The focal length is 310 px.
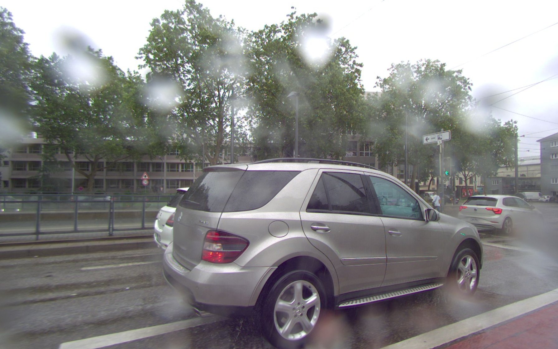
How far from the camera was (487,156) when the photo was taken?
67046mm

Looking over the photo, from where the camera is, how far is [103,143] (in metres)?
45.0

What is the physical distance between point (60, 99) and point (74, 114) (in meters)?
2.29

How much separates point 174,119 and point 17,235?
85.8ft

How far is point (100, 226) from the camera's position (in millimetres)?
7579

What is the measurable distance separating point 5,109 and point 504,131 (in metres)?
82.4

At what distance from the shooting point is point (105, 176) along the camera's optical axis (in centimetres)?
5867

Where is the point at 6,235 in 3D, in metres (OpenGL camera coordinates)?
(-5.98, -1.29, -6.86)

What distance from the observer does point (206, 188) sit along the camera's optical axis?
8.58ft

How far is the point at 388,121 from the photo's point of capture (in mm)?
43911

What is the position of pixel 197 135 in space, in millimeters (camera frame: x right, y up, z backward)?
(-9169, 4230, -34752)

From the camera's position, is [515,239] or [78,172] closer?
[515,239]

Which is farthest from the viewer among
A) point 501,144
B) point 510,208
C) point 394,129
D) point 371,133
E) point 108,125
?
point 501,144

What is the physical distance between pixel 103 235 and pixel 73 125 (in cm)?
5391

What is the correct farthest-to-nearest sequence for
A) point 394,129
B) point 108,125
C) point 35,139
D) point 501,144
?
point 501,144, point 35,139, point 108,125, point 394,129

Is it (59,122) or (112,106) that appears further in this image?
(112,106)

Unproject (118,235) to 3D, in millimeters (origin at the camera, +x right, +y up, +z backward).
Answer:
(-3948, -1444, -7633)

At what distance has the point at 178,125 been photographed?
31.5m

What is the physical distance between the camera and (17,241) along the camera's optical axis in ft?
21.5

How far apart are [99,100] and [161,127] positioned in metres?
13.3

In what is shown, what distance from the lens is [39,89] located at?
41263 mm

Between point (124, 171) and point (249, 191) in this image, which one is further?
point (124, 171)

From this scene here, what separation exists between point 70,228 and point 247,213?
6.56 meters
